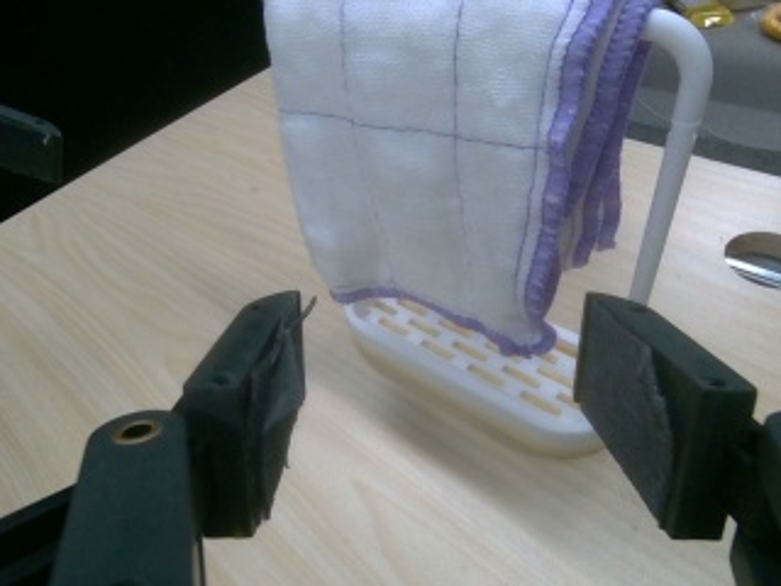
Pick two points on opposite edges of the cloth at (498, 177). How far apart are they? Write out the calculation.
Physical size ≈ 12.4 cm
Endpoints: (291, 177), (618, 177)
Apparent size = 618 - 291 = 327 px
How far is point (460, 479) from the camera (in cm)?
25.8
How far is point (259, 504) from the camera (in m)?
0.074
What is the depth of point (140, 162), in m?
0.519
